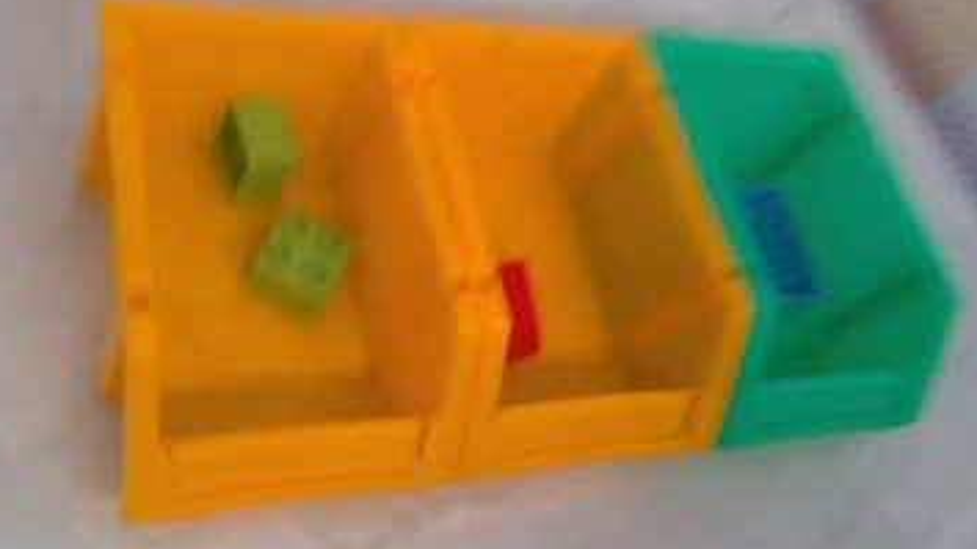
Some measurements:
What's the minimum gripper opening that fits around the green brick at column 299, row 263? Answer: 0.033m.
Estimate the camera's range to the green brick at column 299, row 263. Answer: 0.429m.
